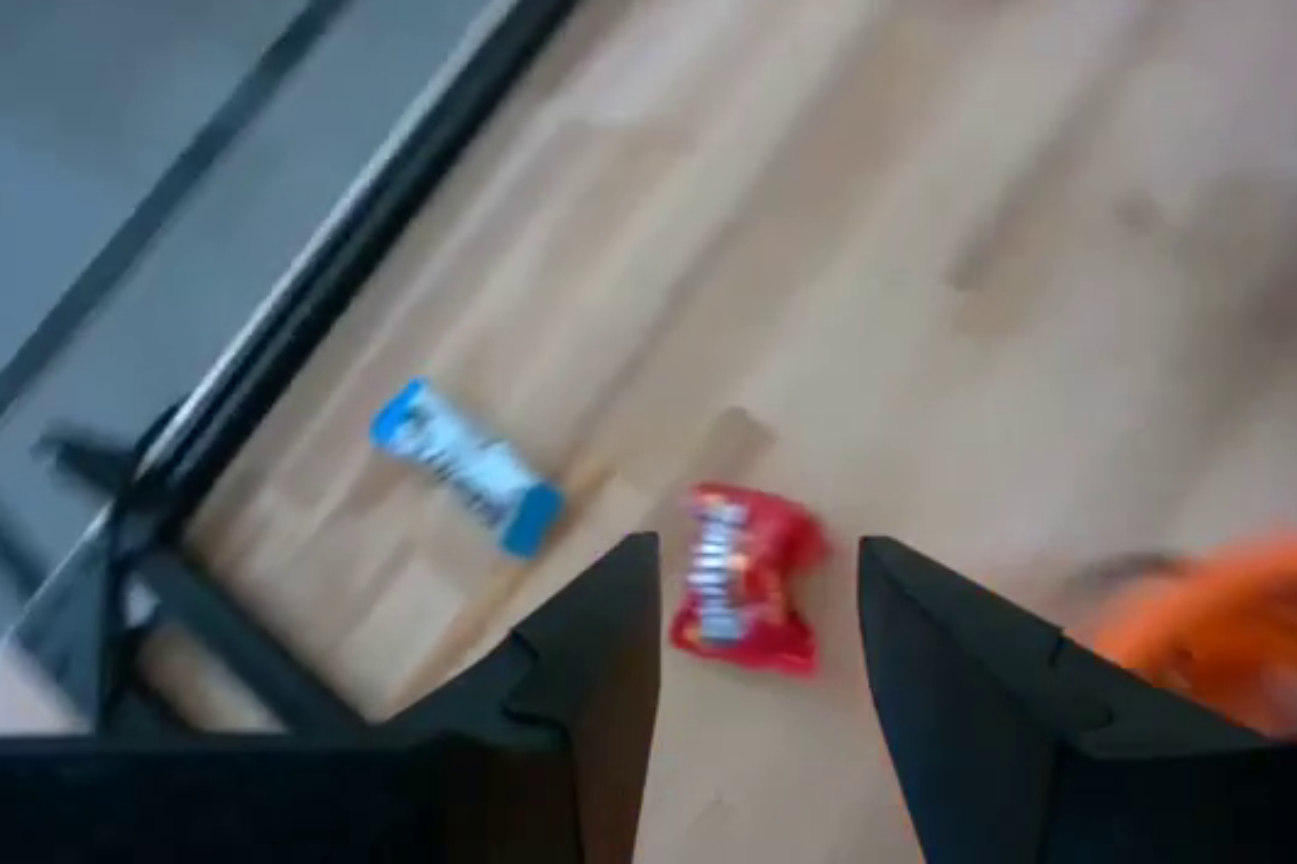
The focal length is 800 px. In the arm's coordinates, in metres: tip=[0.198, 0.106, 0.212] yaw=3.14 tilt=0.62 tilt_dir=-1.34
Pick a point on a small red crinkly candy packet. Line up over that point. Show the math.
Small red crinkly candy packet: pixel (745, 571)
Going straight down, the gripper lands at: (806, 612)
Gap right in the picture ≈ -0.022 m
Gap up in the picture ≈ 0.015 m
Picture right, in the arm's axes = (cos(yaw), sin(yaw)) = (cos(3.14), sin(3.14)) = (-1.000, 0.002)
Picture up, in the arm's axes = (-sin(yaw), cos(yaw)) = (-0.002, -1.000)
Move = gap right × picture right + gap up × picture up = -0.022 × (-1.000, 0.002) + 0.015 × (-0.002, -1.000) = (0.022, -0.015) m
Target = tip + move = (0.198, 0.106) + (0.022, -0.015) = (0.220, 0.091) m
Length of the move = √(0.022² + (-0.015)²) = 0.027 m
Lined up before the move (within 0.02 m)? 0.027 ≥ 0.02, so no
